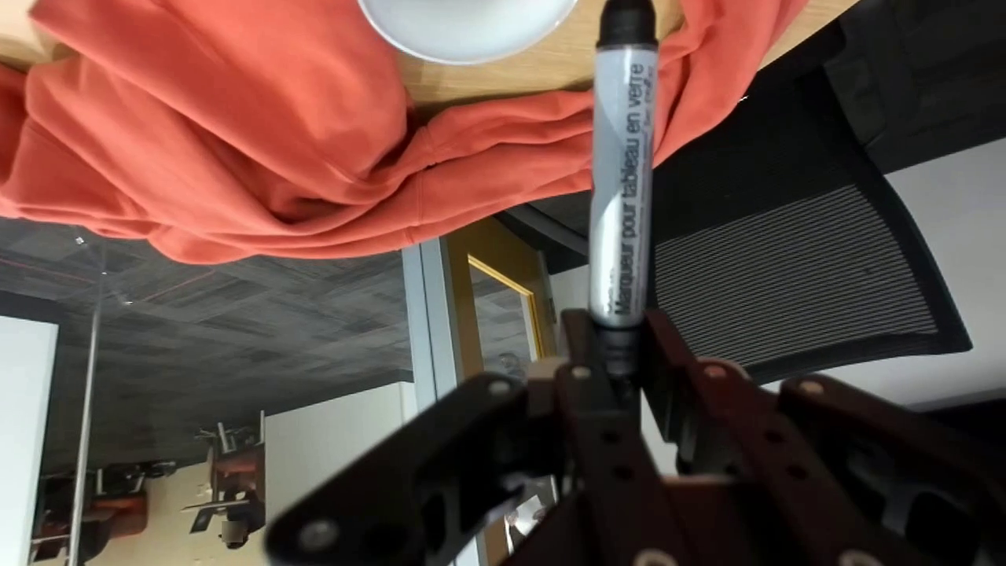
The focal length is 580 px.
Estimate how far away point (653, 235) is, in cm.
109.9
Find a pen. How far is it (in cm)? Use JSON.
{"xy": [626, 44], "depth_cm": 13.6}
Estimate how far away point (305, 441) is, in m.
4.81
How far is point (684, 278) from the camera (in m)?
1.06
